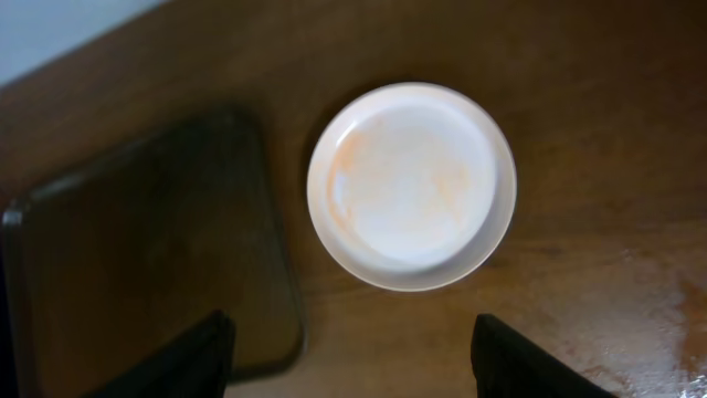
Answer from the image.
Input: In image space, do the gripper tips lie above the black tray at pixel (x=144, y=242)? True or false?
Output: false
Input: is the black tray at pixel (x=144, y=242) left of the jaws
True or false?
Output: true
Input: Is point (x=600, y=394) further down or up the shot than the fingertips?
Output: down
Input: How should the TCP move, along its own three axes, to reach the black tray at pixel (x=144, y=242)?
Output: 25.7 centimetres left / 16.3 centimetres down / 30.4 centimetres forward
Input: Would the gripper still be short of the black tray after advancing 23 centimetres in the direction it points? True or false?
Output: true
